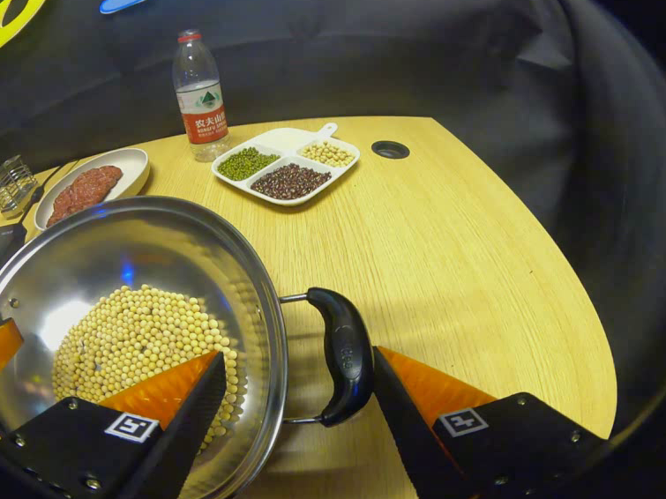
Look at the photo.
**I'd like to know which is nearer the camera: the surface at (422, 78) or the surface at (151, 189).
A) the surface at (422, 78) B) the surface at (151, 189)**
B

**Depth to the surface at (190, 158), please.
A) 18.8cm B) 37.7cm**
B

**From where the camera sits, does the surface at (448, 94) lie nearer than the surface at (447, 306)?
A) No B) Yes**
A

**dist the surface at (422, 78) to the surface at (405, 174)?
A) 15.1cm B) 26.7cm**
B

